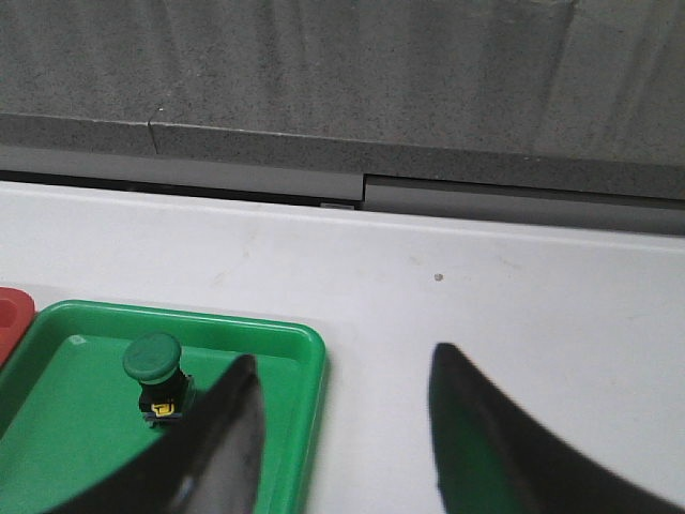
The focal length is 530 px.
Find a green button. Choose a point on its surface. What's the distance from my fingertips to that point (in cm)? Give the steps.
Where the fingertips would meet: pixel (352, 389), depth ≈ 11.7 cm
Green button: pixel (153, 356), depth ≈ 36.1 cm
Ahead = object depth - fingertip depth = 36.1 - 11.7 = 24.4 cm
Right of the fingertips ≈ -12.9 cm
Down from the fingertips ≈ 4.4 cm
Total distance = √(ahead² + right² + down²) = √(24.4² + (-12.9)² + 4.4²) = 27.9 cm
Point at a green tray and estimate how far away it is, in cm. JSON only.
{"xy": [72, 425], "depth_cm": 40.6}
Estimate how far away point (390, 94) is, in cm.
59.8
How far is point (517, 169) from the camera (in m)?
0.527
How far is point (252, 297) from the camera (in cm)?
50.3
